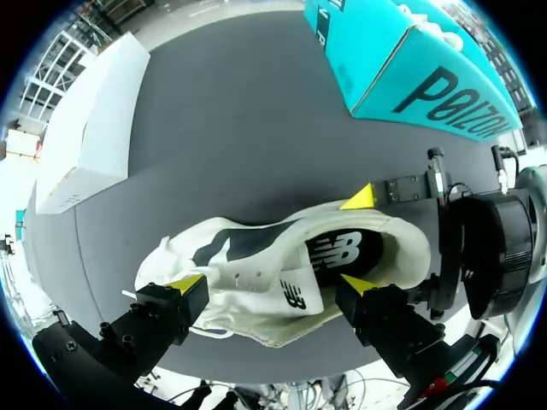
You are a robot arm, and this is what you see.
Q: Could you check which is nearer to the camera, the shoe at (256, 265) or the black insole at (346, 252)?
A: The shoe is nearer the lens.
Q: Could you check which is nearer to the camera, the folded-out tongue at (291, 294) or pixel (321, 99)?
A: The folded-out tongue at (291, 294) is nearer the lens.
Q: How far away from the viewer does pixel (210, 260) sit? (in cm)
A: About 12.7 centimeters from the camera.
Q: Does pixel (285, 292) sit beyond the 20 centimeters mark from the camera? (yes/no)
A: No
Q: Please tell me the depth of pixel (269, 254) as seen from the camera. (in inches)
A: I'd estimate 4.2 inches.
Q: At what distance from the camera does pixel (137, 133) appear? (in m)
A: Depth: 0.204 meters.
